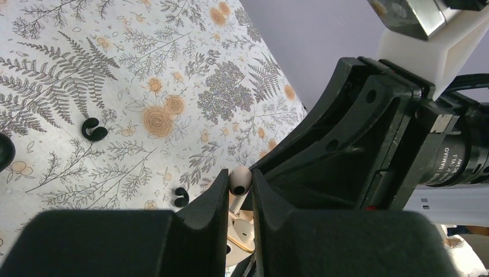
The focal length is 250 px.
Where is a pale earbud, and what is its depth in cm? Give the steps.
Pixel: (243, 227)
Endpoints: (239, 219), (250, 240)
Apparent size = sqrt((250 - 239)**2 + (240 - 219)**2) = 24 px
Physical size ~ 1.7 cm
Distance from the camera = focal length * physical size / apparent size = 250 * 1.7 / 24 = 17.7 cm
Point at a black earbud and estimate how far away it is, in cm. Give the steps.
Pixel: (99, 133)
Endpoints: (85, 122), (101, 139)
Apparent size = sqrt((101 - 85)**2 + (139 - 122)**2) = 23 px
Physical size ~ 2.6 cm
Distance from the camera = focal length * physical size / apparent size = 250 * 2.6 / 23 = 28.3 cm
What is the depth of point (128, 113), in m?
0.32
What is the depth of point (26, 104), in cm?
24.7
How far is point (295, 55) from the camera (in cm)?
64.4
